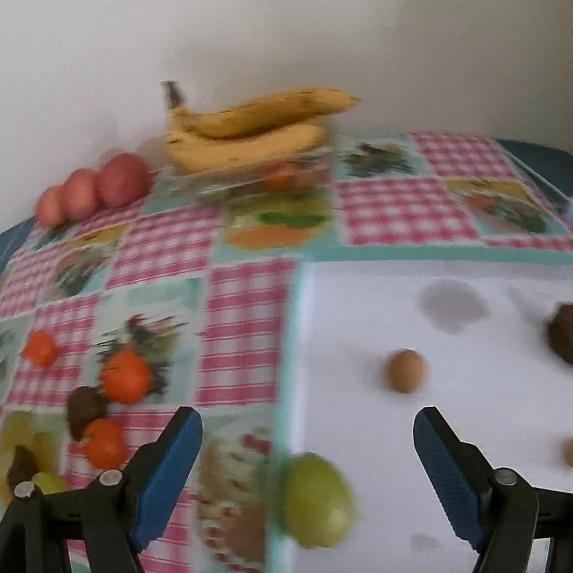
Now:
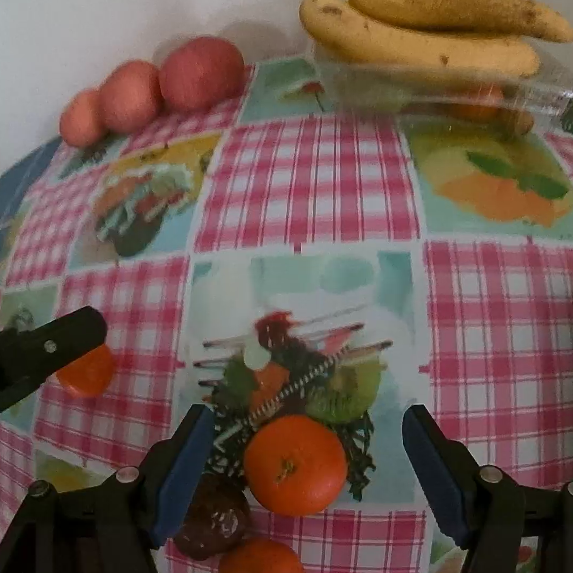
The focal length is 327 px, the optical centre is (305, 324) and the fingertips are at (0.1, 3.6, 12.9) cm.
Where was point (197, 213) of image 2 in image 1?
[109, 269]
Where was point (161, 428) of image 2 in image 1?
[76, 379]
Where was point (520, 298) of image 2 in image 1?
[262, 290]
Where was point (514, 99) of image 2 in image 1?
[302, 166]
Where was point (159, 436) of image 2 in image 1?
[75, 384]
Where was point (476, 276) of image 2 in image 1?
[236, 282]
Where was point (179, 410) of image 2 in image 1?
[86, 368]
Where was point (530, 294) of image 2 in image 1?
[269, 286]
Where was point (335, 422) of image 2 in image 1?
[153, 364]
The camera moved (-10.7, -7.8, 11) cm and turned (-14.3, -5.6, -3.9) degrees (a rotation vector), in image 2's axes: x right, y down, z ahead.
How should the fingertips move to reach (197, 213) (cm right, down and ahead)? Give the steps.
Same point in image 1: (109, 269)
Lens distortion: too large to triangulate
Estimated depth ≈ 18.2 cm
Right of the camera ≈ -6.6 cm
Down from the camera ≈ -6.8 cm
From the fingertips = (right, down, depth) - fingertips = (-6.6, -6.8, 18.2) - (0.1, 3.6, 12.9) = (-6.7, -10.4, 5.3) cm
Between the fingers? no
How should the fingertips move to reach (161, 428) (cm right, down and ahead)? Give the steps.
Same point in image 1: (76, 379)
Lens distortion: large, but it mostly cancels out here
Corrected for the turn = (76, 379) rotated by (14.3, 5.6, 3.9) degrees = (121, 282)
Parallax in y = 282 - 428 = -146 px
Pixels from centre = 282 - 324 = -42 px
Depth = (focal length · move down - pixels from centre · move ahead) / parallax = (327 · (-7.8) - (-42) · 11) / (-146) = (-2550.6 - (-462)) / (-146) = -2088.6 / (-146) = 14.3 cm
Right of the camera ≈ -7.0 cm
Down from the camera ≈ 5.1 cm
From the fingertips = (right, down, depth) - fingertips = (-7.0, 5.1, 14.3) - (0.1, 3.6, 12.9) = (-7.1, 1.5, 1.4) cm
Between the fingers? no
